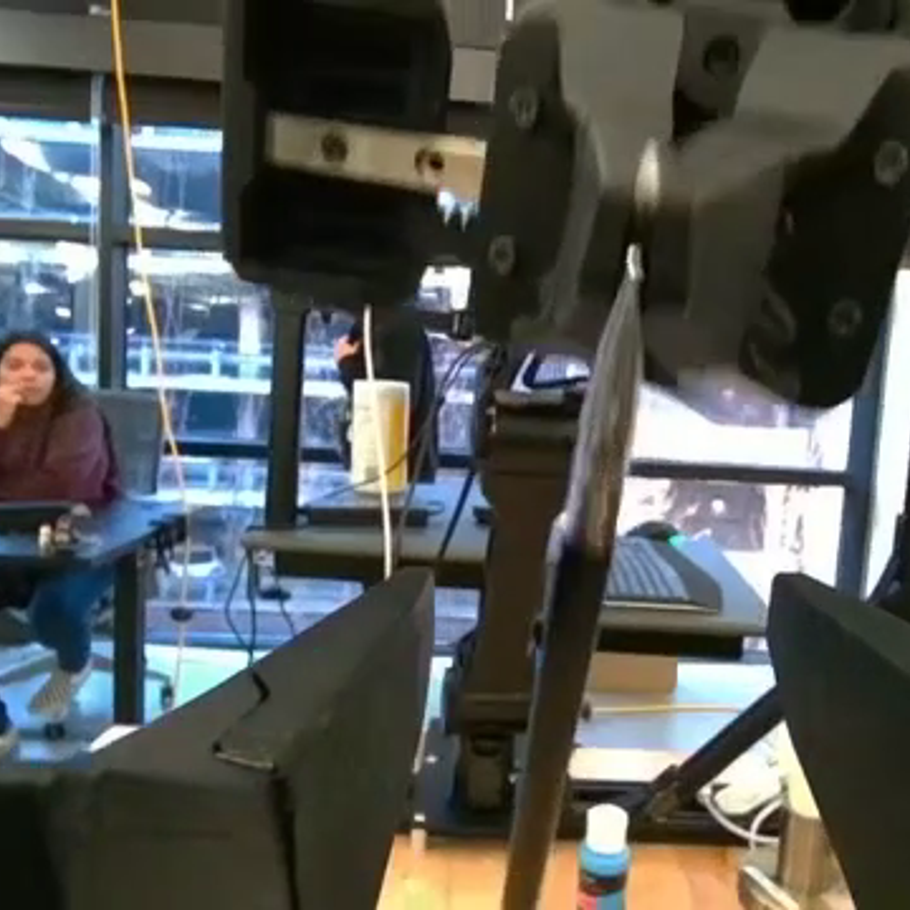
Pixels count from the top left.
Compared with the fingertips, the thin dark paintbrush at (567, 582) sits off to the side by 0.5 centimetres left.
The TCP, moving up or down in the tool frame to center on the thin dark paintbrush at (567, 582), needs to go 0.9 centimetres up.
